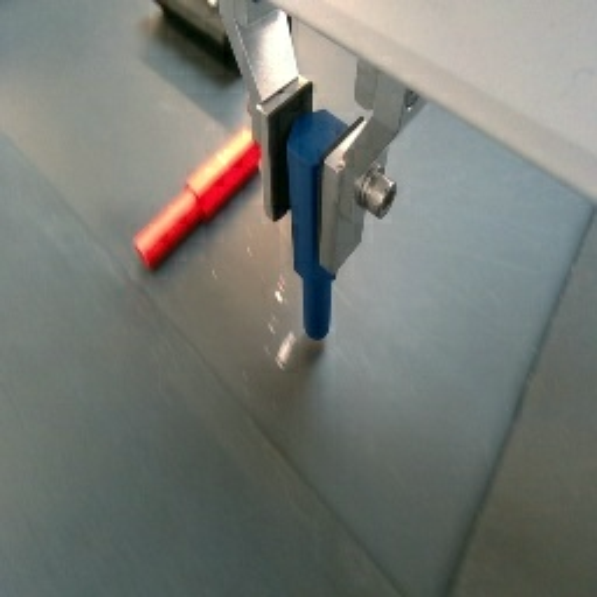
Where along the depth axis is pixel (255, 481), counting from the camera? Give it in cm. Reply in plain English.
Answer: Pixel (255, 481) lies at roughly 16.3 centimetres from the camera.
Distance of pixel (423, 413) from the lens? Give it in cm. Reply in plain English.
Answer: Seen from the camera, pixel (423, 413) lies at a depth of 20.0 centimetres.
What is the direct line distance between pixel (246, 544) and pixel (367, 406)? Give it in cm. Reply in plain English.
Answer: Pixel (367, 406) lies at a distance from pixel (246, 544) of about 9.0 centimetres.
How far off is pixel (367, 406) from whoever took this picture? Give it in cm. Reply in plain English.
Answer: The z-distance from the camera to pixel (367, 406) is 20.2 centimetres.
